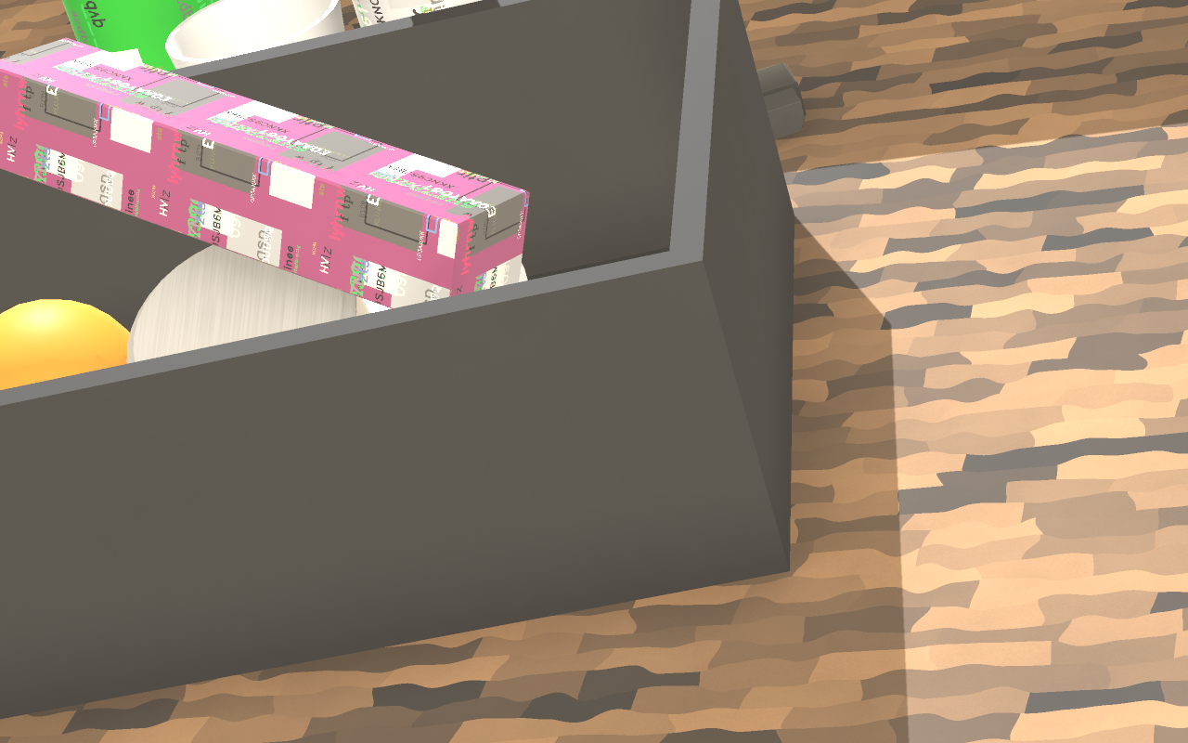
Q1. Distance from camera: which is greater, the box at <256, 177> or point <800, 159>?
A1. point <800, 159>

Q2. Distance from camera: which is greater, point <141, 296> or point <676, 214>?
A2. point <141, 296>

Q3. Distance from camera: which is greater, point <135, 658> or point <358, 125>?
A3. point <358, 125>

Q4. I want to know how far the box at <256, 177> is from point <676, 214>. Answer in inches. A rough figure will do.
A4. 6

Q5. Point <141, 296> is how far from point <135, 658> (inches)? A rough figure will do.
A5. 10

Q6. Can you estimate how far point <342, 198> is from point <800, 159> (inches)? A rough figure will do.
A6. 12

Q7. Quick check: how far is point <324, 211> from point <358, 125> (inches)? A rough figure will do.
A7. 7

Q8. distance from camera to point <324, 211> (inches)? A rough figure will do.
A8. 42

